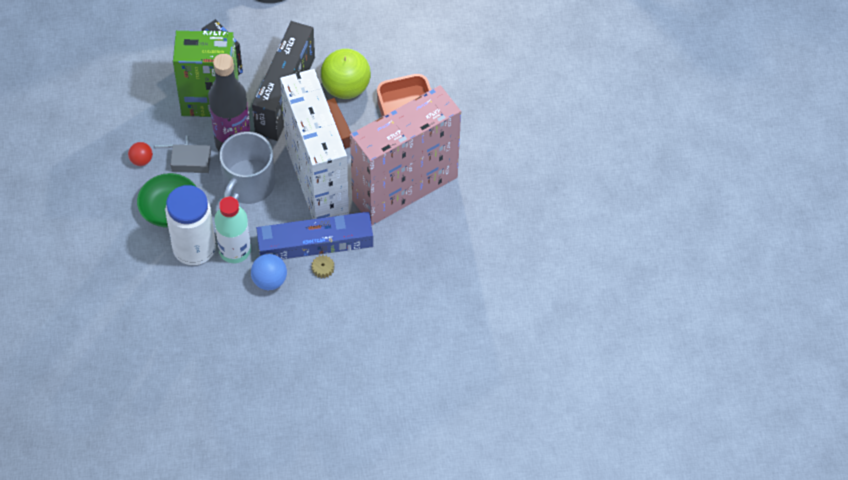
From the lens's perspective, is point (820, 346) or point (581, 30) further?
point (581, 30)

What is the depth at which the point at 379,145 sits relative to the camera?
3.21 m

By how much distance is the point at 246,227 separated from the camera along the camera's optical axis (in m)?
3.27

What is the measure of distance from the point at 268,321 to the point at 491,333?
349 mm

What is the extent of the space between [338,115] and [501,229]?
330 millimetres

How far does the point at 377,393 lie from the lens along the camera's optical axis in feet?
10.57

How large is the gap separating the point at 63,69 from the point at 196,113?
9.70 inches

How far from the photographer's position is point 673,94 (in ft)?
11.49

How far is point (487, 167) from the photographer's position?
3.43m

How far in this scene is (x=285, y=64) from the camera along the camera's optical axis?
3410mm

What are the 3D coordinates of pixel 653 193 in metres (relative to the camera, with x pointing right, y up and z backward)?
(0.373, 0.076, -3.406)

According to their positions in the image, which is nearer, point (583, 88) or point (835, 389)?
point (835, 389)

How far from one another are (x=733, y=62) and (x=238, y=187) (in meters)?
0.87

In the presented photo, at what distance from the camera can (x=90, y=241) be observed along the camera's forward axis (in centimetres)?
334.7

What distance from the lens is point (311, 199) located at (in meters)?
3.32

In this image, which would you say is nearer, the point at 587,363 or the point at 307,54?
the point at 587,363

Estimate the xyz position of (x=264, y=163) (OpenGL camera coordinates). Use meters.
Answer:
(-0.260, 0.125, -3.415)
